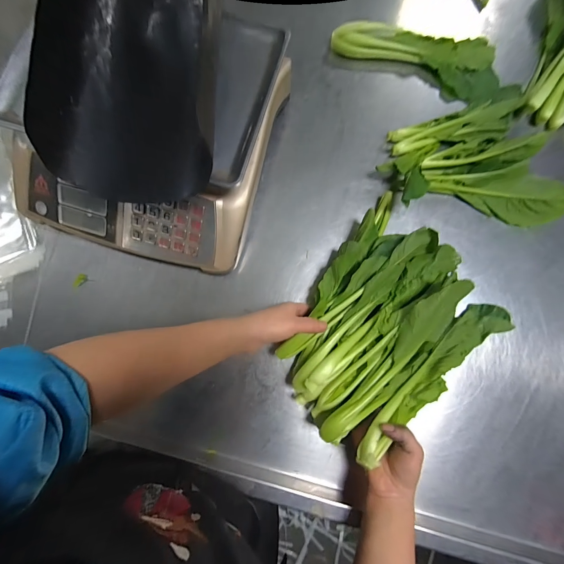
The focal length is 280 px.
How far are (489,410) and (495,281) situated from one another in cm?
19.6

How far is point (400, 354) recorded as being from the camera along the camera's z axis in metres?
0.362

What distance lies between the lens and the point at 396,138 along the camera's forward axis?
0.460 meters

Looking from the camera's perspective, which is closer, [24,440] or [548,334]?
[24,440]

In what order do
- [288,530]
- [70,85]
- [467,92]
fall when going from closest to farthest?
[70,85] < [467,92] < [288,530]

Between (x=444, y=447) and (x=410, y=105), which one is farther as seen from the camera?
(x=410, y=105)

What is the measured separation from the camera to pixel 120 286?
438mm

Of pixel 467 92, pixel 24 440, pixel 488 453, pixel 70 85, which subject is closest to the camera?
pixel 24 440

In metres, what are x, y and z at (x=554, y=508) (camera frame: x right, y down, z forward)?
(0.387, 0.321, 0.396)

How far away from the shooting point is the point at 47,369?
0.693ft

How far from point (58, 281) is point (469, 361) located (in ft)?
2.139

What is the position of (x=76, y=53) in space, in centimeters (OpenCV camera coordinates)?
(-23.7, -26.3, 32.1)

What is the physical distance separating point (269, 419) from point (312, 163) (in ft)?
1.355

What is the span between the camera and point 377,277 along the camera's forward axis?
0.377 metres

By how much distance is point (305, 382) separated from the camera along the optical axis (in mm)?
360

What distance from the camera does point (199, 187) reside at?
12.70 inches

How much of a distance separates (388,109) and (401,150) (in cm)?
9.5

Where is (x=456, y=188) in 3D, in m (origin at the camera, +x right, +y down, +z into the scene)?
(0.284, -0.152, 0.454)

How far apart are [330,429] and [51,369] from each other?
290mm

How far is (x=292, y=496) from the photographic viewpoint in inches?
14.08

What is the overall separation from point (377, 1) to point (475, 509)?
86.4 centimetres

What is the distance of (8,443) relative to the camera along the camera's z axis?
0.528ft

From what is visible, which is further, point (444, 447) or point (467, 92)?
point (467, 92)
